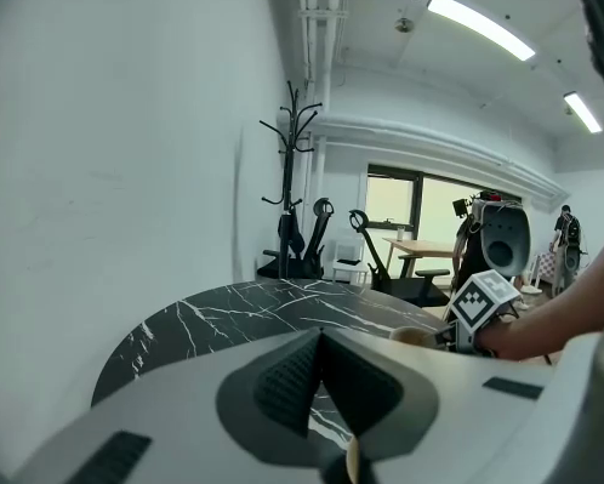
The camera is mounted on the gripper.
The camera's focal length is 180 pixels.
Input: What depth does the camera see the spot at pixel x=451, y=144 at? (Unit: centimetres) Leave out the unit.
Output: 163
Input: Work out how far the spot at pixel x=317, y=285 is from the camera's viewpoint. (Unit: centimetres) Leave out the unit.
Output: 69
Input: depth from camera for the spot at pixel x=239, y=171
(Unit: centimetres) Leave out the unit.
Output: 111
